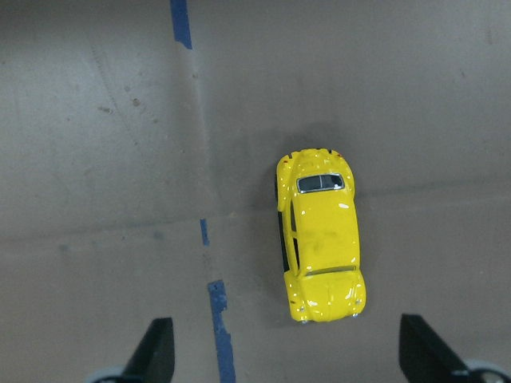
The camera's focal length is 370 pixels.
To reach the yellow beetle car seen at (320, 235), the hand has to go right.
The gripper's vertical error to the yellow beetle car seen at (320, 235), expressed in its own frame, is 30 millimetres up.
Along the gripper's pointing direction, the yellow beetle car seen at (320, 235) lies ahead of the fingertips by 46 millimetres.
